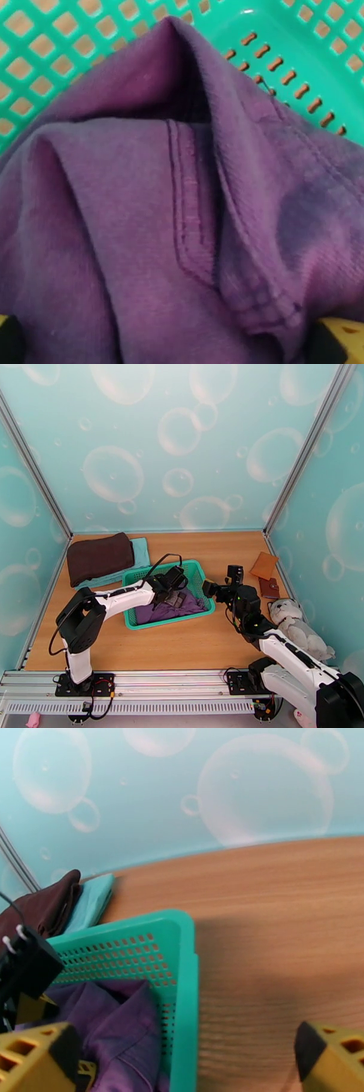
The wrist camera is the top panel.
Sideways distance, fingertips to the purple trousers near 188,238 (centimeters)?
0.3 centimeters right.
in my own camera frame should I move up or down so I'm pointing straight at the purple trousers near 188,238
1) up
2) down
1) up
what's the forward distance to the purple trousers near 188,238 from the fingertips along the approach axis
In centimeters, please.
1.1 centimeters.
